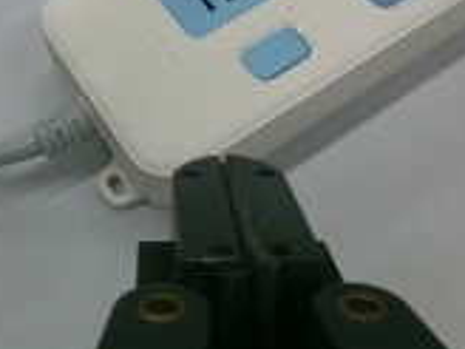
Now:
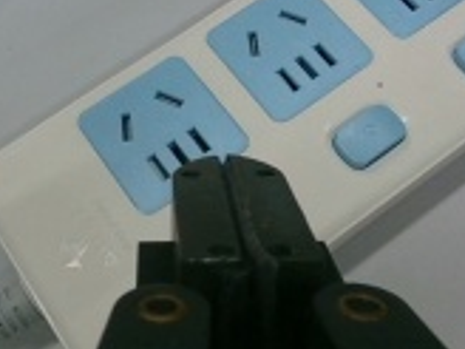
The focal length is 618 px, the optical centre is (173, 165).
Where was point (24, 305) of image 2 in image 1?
[82, 119]
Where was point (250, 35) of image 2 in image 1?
out of view
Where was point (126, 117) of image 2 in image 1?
out of view
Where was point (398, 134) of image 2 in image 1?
out of view
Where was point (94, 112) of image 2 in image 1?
out of view
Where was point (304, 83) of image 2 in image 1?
out of view
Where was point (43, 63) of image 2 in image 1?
out of view
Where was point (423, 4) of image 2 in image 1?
out of view
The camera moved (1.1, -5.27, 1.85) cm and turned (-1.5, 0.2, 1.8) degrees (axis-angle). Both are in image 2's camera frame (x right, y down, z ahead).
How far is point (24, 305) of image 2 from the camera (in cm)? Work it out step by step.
In image 1: (82, 119)
Lens distortion: small
Without the rotation = (82, 119) rotated by (1.5, -0.2, -1.8) degrees = (78, 106)
Parallax in y = 106 - 305 = -199 px
Pixels from centre = 106 - 165 = -59 px
Depth = (focal length * move down - pixels from centre * move ahead) / parallax = (618 * (-5.27) - (-59) * 1.85) / (-199) = (-3256.86 - (-109.15)) / (-199) = -3147.71 / (-199) = 15.8 cm
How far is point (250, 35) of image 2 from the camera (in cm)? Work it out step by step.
In image 1: out of view, so can't triangulate
Estimated depth ~ 17.1 cm
